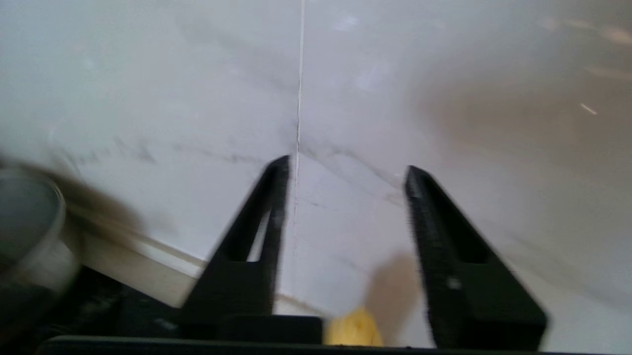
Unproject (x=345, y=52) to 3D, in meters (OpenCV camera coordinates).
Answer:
(0.020, -0.091, 0.226)

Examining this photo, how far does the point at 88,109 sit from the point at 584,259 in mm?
524

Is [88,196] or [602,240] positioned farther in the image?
[88,196]

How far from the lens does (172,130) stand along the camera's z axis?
33.3 cm

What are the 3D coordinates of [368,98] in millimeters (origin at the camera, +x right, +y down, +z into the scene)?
(38, -61, 239)

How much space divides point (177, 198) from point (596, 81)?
418 millimetres

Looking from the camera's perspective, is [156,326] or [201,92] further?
[156,326]

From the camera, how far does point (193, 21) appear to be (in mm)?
256

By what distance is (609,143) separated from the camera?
20.3 centimetres

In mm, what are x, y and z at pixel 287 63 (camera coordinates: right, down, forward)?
(-23, -90, 245)

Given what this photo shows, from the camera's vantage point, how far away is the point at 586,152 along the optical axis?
0.211 m

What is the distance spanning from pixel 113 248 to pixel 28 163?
190 millimetres

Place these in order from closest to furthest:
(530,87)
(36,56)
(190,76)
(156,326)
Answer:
(530,87) < (190,76) < (36,56) < (156,326)

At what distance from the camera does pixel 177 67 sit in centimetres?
28.5

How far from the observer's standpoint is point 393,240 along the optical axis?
331 millimetres

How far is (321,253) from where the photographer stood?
384 mm

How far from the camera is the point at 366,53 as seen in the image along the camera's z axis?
0.221m

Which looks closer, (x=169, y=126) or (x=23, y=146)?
(x=169, y=126)

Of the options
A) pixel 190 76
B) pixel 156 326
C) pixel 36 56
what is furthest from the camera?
pixel 156 326

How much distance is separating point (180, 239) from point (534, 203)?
0.445m

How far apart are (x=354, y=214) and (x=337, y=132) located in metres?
0.096

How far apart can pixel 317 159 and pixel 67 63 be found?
0.296 meters

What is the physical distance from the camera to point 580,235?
25.3 centimetres
